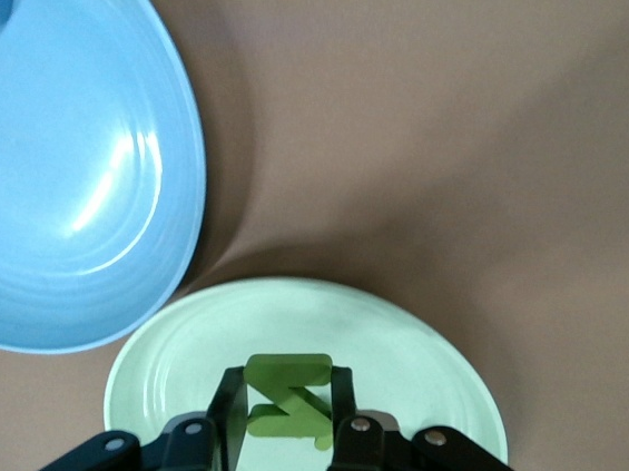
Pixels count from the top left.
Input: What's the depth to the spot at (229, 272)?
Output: Its depth is about 21.2 cm.
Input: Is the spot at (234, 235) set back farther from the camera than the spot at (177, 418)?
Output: yes
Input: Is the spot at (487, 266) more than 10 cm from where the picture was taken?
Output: yes
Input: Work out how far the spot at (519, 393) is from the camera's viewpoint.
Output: About 21.5 cm.
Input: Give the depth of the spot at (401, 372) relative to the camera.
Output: I'd estimate 20.9 cm.
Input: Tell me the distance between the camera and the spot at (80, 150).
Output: I'd estimate 19.8 cm.
